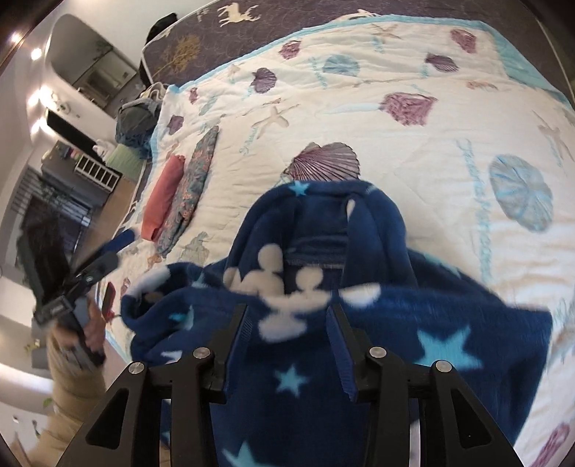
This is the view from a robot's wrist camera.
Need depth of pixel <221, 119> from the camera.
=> 619 mm.
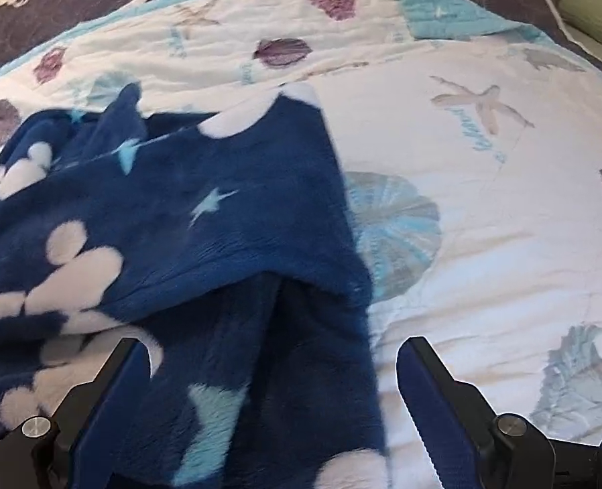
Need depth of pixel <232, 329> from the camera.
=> 157 mm.
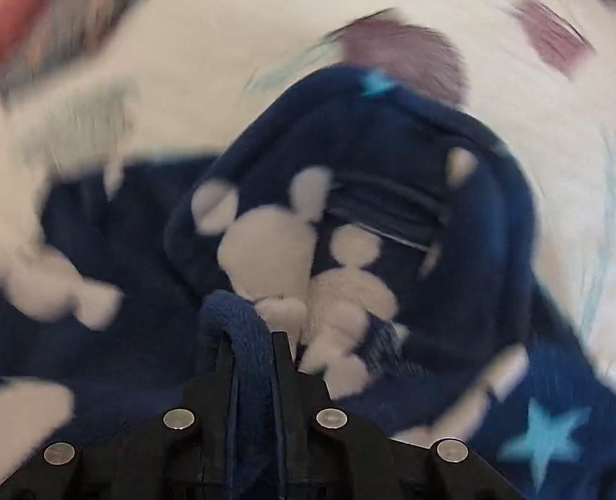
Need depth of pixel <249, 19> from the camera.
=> 255 mm.
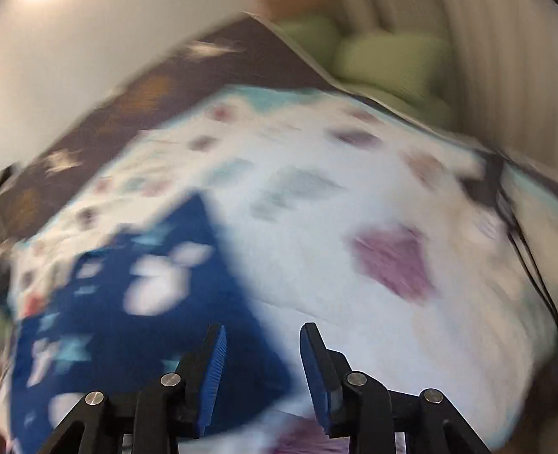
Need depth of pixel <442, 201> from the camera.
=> 290 mm.
